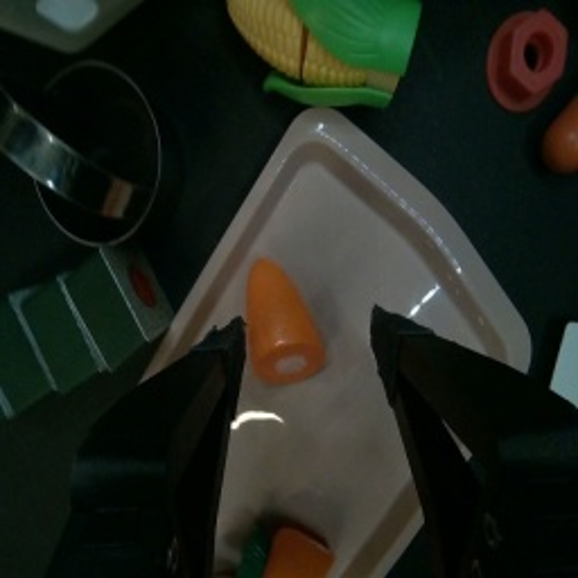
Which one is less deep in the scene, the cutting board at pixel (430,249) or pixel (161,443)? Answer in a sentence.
Depth-wise, of the cutting board at pixel (430,249) and pixel (161,443), the nearer is pixel (161,443).

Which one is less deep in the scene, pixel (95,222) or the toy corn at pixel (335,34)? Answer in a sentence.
Depth-wise, of pixel (95,222) and the toy corn at pixel (335,34), the nearer is the toy corn at pixel (335,34).

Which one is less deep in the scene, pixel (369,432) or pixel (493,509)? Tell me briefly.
Depth-wise, of pixel (369,432) and pixel (493,509), the nearer is pixel (493,509).

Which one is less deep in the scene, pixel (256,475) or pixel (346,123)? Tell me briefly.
Depth-wise, of pixel (256,475) and pixel (346,123), the nearer is pixel (346,123).

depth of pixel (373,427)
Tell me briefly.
Pixel (373,427) appears at a camera distance of 19.1 cm.

